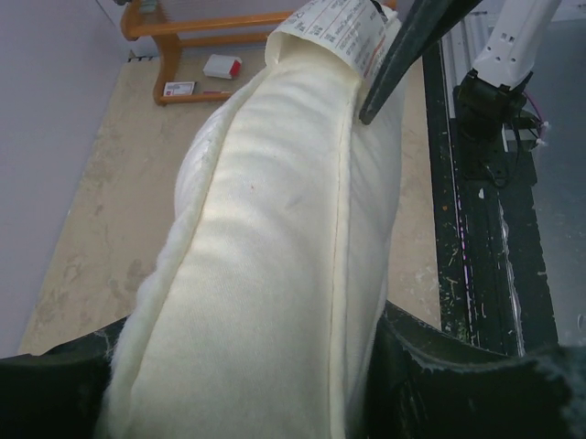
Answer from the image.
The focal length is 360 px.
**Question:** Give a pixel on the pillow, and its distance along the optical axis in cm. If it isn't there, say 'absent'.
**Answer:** <275, 256>, 7.6 centimetres

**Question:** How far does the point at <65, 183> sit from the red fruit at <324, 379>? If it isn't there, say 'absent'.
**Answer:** absent

